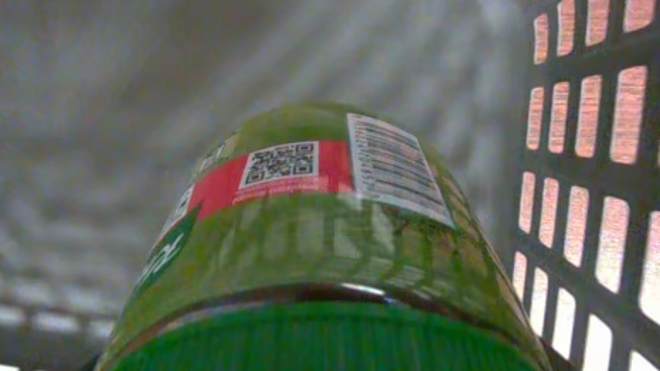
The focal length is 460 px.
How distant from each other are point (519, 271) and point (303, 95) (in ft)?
0.428

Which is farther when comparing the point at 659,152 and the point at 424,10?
the point at 424,10

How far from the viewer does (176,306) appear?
0.063 meters

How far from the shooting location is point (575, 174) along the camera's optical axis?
0.507 feet

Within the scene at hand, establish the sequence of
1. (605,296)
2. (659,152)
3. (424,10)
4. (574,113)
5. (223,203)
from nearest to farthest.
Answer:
(223,203)
(659,152)
(605,296)
(574,113)
(424,10)

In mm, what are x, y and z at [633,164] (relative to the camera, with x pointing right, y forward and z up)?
(81, 121, 6)

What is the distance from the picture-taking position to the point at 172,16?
23.4 centimetres

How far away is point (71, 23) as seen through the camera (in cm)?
24.2

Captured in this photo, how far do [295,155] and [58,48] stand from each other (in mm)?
223

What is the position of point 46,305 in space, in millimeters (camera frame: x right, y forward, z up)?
(-168, 272, -71)

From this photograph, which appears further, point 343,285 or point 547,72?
point 547,72

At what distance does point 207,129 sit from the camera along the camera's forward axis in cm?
24.1

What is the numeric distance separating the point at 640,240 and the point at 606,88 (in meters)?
0.048

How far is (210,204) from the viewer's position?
0.269 feet

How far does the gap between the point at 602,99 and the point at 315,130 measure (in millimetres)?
99

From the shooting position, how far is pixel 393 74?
222 millimetres

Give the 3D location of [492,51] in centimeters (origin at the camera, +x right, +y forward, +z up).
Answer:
(7.6, 21.4, 6.3)

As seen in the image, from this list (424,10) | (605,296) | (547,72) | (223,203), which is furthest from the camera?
(424,10)

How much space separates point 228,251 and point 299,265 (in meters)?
0.013

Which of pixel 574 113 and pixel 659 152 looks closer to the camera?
pixel 659 152

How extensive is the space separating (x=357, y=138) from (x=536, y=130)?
131mm

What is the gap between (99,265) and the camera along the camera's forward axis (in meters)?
0.263

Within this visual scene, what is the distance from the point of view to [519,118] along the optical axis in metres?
0.212
